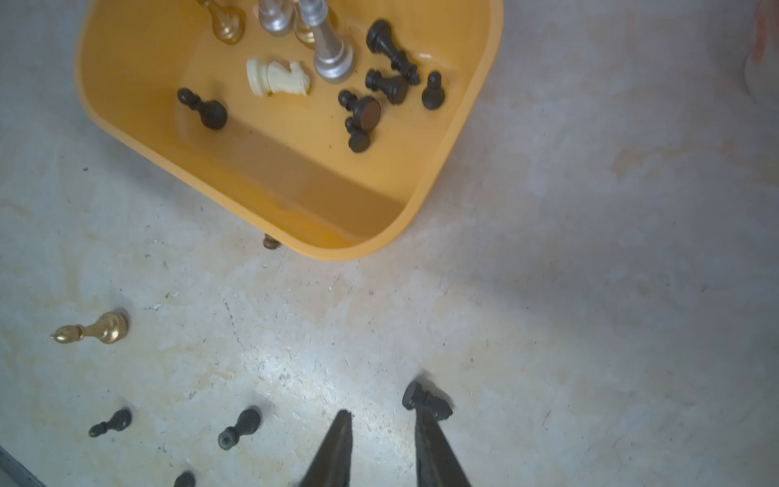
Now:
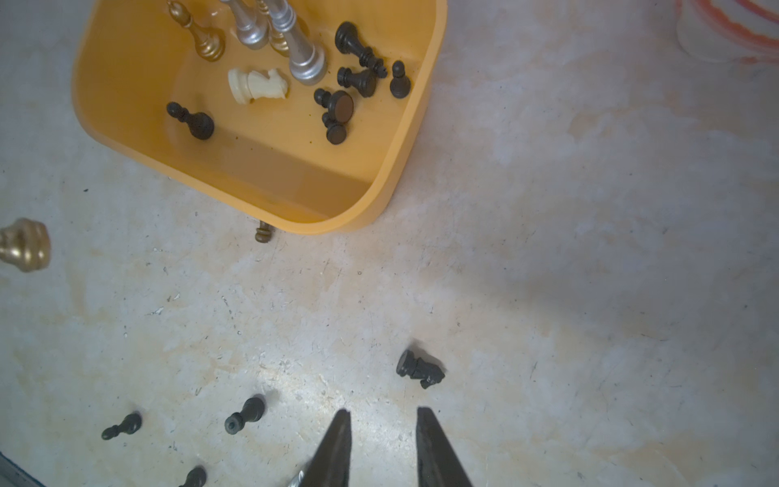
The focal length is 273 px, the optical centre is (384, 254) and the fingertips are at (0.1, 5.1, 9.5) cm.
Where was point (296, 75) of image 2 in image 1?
[321, 72]
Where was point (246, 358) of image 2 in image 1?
[245, 367]
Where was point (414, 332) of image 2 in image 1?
[424, 363]
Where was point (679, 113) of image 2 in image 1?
[735, 162]
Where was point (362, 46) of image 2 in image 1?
[396, 48]
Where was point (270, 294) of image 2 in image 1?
[274, 303]
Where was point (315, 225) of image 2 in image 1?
[333, 252]
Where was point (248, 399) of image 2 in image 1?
[244, 411]
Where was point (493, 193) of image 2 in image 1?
[522, 225]
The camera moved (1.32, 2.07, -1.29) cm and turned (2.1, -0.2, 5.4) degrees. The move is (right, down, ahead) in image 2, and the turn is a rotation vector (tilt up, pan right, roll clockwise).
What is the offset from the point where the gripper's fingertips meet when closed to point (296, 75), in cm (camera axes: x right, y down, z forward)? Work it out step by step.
In image 1: (321, 72)
Lens distortion: small, but non-square pixels can throw off triangulation
Estimated depth ≈ 21.6 cm
Right of the camera ≈ -7.0 cm
Down from the camera ≈ -13.2 cm
From the fingertips = (right, down, depth) - fingertips = (-7.0, -13.2, 21.6) - (0.1, 5.1, 9.5) = (-7.1, -18.3, 12.1) cm
Between the fingers? no
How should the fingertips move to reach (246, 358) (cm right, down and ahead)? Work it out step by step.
In image 1: (245, 367)
Lens distortion: small
Without the rotation = (245, 367) rotated by (-2.1, 0.2, -5.4) degrees = (256, 392)
Shift in y = 392 - 358 = 34 px
Pixels from centre = 392 - 254 = 138 px
Depth = (focal length × move down - pixels from centre × move ahead) / shift = (273 × 2.07 - 138 × (-1.29)) / 34 = (565.11 - (-178.02)) / 34 = 743.13 / 34 = 21.9 cm
Right of the camera ≈ -11.1 cm
Down from the camera ≈ 7.8 cm
From the fingertips = (right, down, depth) - fingertips = (-11.1, 7.8, 21.9) - (0.1, 5.1, 9.5) = (-11.2, 2.7, 12.4) cm
Between the fingers? no
